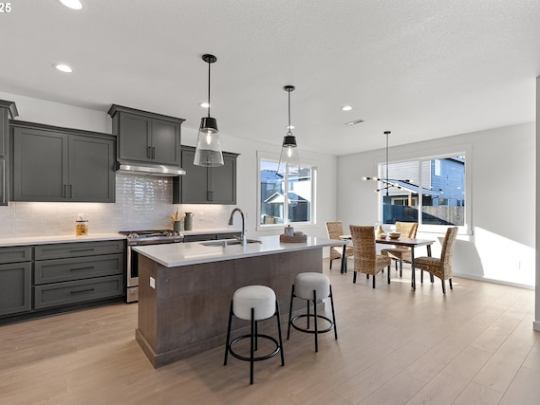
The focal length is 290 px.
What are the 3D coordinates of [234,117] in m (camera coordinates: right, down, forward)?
(-0.53, -1.28, 4.42)

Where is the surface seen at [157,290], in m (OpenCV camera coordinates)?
(-0.93, 0.73, 2.42)

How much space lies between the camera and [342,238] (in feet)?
19.2

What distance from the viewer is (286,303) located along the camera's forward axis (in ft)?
10.9

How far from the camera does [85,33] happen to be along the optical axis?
7.55 feet

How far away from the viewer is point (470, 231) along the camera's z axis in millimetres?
5263

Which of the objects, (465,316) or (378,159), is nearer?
(465,316)

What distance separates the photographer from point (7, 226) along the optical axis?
11.7 ft

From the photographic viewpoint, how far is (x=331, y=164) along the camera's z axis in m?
7.50

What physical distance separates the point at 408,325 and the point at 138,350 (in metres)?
2.74

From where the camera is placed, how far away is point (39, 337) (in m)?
2.89

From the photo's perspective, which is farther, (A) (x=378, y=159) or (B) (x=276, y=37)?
(A) (x=378, y=159)

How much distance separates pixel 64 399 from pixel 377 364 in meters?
2.30

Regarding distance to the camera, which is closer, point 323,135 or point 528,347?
point 528,347

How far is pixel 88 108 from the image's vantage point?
4080 mm

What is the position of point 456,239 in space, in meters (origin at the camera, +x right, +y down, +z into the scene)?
(3.50, 0.69, 5.47)

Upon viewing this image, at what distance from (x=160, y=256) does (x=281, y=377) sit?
51.8 inches

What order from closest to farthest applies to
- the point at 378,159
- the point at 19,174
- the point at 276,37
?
the point at 276,37, the point at 19,174, the point at 378,159

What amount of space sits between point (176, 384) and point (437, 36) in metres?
3.31

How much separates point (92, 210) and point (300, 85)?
10.7ft

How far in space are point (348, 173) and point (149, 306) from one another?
19.3 ft

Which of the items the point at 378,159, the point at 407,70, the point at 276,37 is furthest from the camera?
the point at 378,159

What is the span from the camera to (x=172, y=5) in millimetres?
1991
